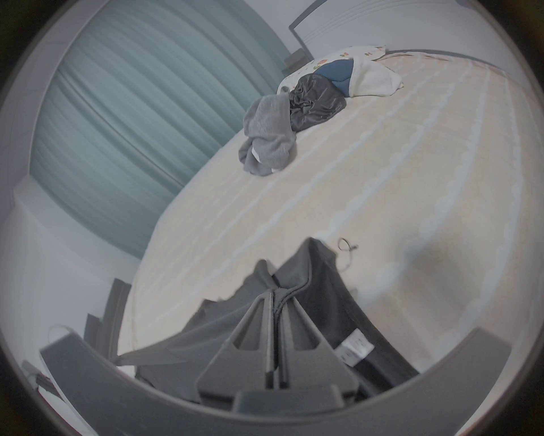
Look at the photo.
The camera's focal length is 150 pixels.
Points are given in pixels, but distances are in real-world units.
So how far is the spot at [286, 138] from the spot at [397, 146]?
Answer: About 20.3 cm
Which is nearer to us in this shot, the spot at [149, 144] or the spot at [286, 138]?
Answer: The spot at [286, 138]
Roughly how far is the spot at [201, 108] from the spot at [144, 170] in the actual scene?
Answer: About 84.0 cm
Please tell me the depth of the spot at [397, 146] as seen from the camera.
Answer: About 14.6 cm
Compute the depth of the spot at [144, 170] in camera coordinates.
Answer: About 117.0 cm
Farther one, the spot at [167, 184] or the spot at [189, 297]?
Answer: The spot at [167, 184]
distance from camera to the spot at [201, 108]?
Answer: About 102.9 cm
